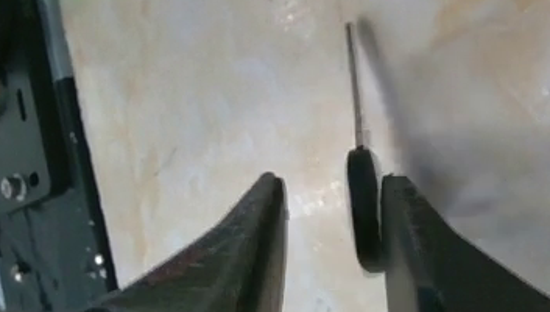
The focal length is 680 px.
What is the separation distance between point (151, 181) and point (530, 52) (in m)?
0.169

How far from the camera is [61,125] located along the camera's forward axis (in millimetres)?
320

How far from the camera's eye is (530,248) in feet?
0.479

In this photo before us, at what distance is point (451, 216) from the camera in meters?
0.161

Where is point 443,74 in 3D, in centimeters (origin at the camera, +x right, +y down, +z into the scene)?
(4.0, -1.9, 15.7)

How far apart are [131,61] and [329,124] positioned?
0.360ft

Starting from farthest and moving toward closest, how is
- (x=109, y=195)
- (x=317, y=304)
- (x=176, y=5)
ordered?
(x=109, y=195) > (x=176, y=5) > (x=317, y=304)

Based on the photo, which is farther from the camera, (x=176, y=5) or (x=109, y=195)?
(x=109, y=195)

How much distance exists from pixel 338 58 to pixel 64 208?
0.193 metres

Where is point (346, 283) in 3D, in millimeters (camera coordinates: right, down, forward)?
(21, 35, 193)

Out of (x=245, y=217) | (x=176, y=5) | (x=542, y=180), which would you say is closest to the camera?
(x=245, y=217)

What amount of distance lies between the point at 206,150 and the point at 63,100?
108 mm

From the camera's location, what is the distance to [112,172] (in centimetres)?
29.2

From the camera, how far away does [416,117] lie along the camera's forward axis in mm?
165

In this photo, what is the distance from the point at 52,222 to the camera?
0.339 metres

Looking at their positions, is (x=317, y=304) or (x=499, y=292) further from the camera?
(x=317, y=304)

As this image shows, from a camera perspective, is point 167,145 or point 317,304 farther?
point 167,145

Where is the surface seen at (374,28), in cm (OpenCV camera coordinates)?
(2.6, -3.3, 17.0)

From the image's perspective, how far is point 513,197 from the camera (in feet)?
0.482

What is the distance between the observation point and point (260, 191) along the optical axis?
0.132 metres

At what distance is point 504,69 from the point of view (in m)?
0.143

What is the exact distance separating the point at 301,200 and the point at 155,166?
3.24 inches

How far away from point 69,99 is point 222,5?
122 mm
